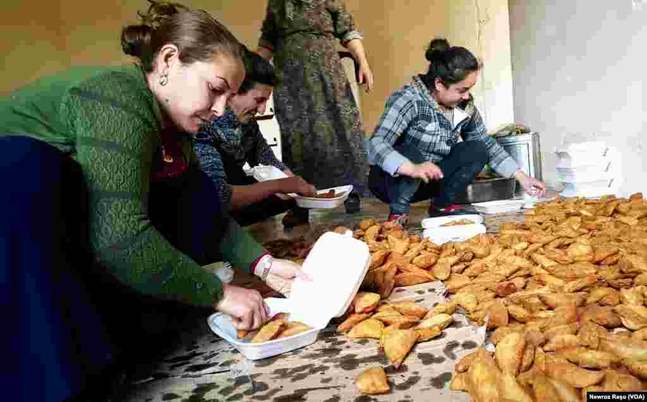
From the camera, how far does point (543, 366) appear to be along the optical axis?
667mm

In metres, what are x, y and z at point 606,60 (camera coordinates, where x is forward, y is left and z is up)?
(2.02, -1.35, 0.67)

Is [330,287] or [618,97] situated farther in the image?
[618,97]

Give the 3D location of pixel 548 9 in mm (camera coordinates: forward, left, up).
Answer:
(2531, -1344, 1144)

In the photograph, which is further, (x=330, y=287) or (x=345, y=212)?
(x=345, y=212)

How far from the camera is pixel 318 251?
103 cm

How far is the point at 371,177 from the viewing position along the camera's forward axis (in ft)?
7.59

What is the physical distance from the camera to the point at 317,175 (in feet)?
9.46

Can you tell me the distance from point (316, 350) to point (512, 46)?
2.98 m

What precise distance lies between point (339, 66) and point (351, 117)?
0.34 meters

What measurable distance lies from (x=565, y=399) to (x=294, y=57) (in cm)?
249

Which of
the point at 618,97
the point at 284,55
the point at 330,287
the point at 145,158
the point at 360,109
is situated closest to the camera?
the point at 145,158

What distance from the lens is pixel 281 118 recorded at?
278 centimetres

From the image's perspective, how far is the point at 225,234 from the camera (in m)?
1.14

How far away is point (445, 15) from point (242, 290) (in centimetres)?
334

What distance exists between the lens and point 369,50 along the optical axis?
3.93 m

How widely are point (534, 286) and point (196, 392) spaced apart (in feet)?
2.64

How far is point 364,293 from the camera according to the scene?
1039mm

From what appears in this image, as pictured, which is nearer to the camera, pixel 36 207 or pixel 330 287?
pixel 36 207

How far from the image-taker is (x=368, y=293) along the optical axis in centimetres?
104

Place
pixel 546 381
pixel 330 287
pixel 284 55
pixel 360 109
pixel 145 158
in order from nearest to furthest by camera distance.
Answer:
1. pixel 546 381
2. pixel 145 158
3. pixel 330 287
4. pixel 284 55
5. pixel 360 109

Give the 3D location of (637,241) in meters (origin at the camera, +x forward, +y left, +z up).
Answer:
(1.16, -0.86, -0.11)

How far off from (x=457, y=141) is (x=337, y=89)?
916 mm
